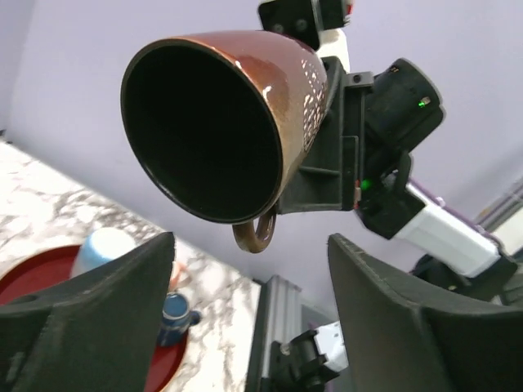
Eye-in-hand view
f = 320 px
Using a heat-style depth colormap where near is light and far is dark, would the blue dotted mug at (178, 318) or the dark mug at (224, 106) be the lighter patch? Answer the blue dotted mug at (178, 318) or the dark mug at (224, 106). The dark mug.
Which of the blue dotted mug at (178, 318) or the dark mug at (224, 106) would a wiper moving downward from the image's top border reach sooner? The dark mug.
